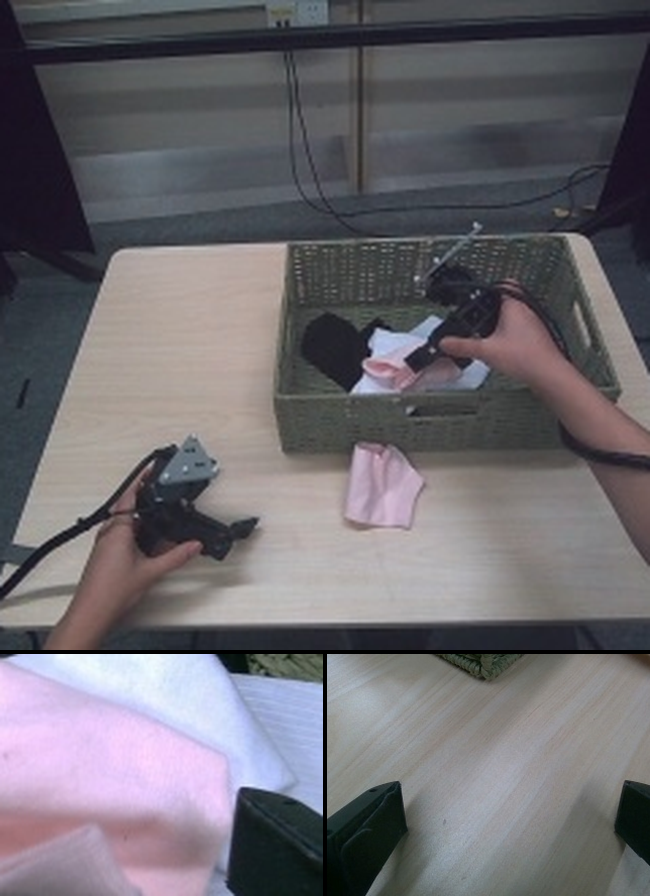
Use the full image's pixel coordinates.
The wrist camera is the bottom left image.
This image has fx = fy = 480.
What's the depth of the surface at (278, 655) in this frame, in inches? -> 7.5 inches
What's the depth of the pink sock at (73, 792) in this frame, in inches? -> 4.6 inches
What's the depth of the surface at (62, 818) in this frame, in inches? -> 4.6 inches
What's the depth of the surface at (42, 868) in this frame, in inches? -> 4.1 inches
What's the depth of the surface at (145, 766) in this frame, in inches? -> 5.0 inches
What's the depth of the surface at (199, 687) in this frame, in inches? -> 6.1 inches
